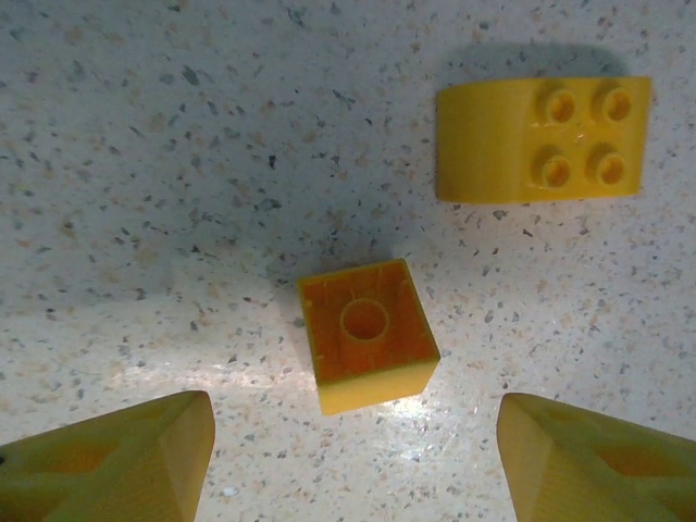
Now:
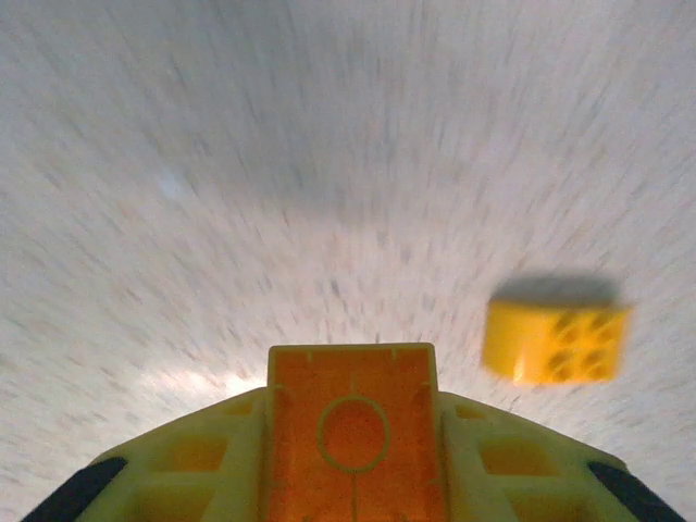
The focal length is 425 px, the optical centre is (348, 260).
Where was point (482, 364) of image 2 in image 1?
[439, 194]
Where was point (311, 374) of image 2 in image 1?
moved
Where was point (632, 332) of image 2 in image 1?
[659, 136]
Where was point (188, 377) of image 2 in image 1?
out of view
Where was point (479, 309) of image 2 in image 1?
[424, 107]
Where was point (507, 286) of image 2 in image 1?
[462, 67]
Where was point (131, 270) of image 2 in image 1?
out of view
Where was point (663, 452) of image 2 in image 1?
out of view
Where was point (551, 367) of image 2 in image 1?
[543, 162]
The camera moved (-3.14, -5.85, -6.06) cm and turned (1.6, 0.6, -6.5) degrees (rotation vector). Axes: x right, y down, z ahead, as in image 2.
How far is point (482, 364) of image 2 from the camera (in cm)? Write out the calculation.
Match in image 1: (439, 194)
Lens distortion: small
Corrected for the turn = (439, 194) rotated by (-1.6, -0.6, 6.5) degrees = (440, 217)
Parallax in y = 217 - 364 = -147 px
Pixels from centre = 217 - 260 = -43 px
Depth = (focal length × move down - pixels from centre × move ahead) / parallax = (425 × (-5.85) - (-43) × (-6.06)) / (-147) = (-2486.25 - 260.58) / (-147) = -2746.83 / (-147) = 18.7 cm
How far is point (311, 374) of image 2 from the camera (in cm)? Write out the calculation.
Match in image 1: it moved, so can't triangulate
Depth ≈ 8.1 cm
